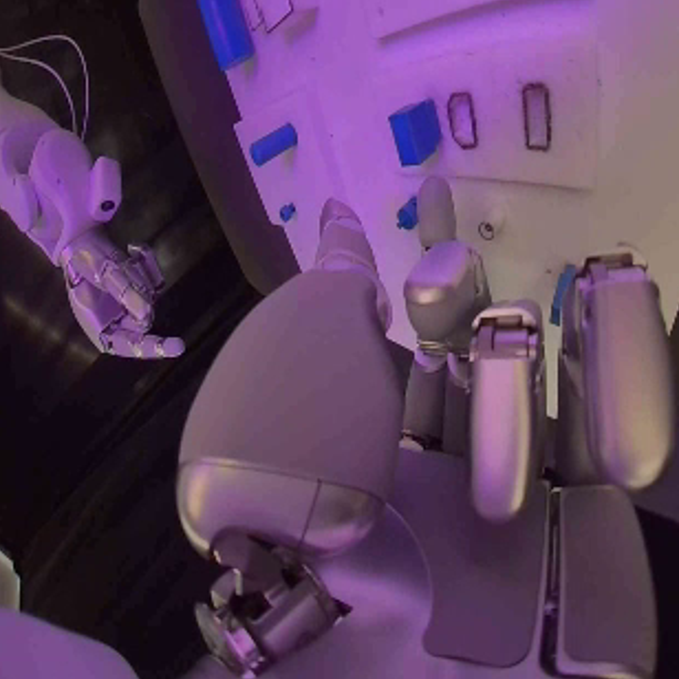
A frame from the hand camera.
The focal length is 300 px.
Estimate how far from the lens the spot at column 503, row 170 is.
0.118 m or so.
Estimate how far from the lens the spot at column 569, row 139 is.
0.086 m or so.
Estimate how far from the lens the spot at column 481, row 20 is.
0.088 m or so.
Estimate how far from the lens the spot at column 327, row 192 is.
0.228 m or so.
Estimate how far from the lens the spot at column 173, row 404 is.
1.008 m or so.
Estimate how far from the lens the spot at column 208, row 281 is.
1.214 m or so.
